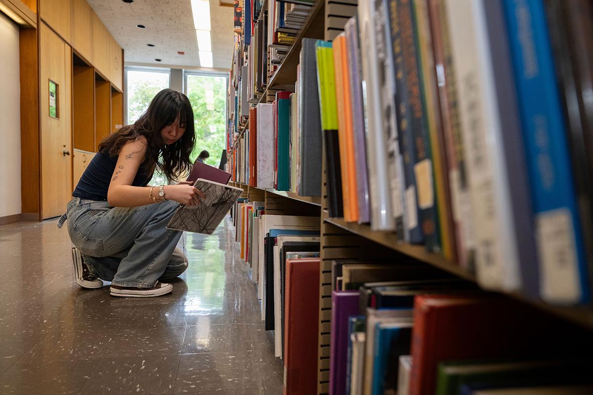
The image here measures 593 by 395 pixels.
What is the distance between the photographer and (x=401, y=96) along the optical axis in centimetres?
40

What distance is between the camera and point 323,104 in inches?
24.7

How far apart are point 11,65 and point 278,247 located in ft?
15.9

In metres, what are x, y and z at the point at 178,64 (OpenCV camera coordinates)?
(-2.68, -3.01, 8.82)

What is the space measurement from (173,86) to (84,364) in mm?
8692

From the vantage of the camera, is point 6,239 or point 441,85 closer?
point 441,85

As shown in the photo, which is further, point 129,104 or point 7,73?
point 129,104

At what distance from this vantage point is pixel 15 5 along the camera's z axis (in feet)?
13.4

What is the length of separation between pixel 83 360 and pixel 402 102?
1.10 m

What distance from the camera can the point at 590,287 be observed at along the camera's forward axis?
227 mm

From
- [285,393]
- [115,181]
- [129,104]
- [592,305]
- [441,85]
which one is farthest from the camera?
[129,104]

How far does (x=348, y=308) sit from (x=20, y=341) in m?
1.13

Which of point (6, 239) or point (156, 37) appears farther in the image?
point (156, 37)

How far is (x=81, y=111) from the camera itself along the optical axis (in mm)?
6605

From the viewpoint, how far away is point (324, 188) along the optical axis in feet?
2.31

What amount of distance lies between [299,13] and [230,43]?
7.02 metres

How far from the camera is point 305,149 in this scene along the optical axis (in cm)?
72

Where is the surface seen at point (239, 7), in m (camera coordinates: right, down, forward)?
(-0.45, -1.50, 3.08)

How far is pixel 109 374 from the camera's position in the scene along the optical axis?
991 millimetres

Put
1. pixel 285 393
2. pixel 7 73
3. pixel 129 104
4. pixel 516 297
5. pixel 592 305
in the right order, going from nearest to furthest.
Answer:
1. pixel 592 305
2. pixel 516 297
3. pixel 285 393
4. pixel 7 73
5. pixel 129 104

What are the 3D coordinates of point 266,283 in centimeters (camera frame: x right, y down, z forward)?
(-9, 25, 113)

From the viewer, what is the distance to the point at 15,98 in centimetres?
443

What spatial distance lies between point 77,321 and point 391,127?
1378mm
